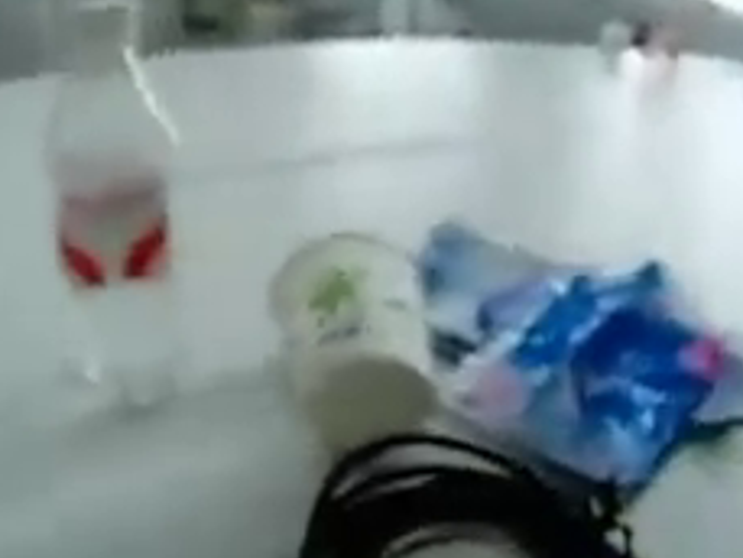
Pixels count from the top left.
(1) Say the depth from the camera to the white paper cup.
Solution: about 28.2 centimeters
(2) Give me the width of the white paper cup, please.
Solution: about 5.7 centimeters
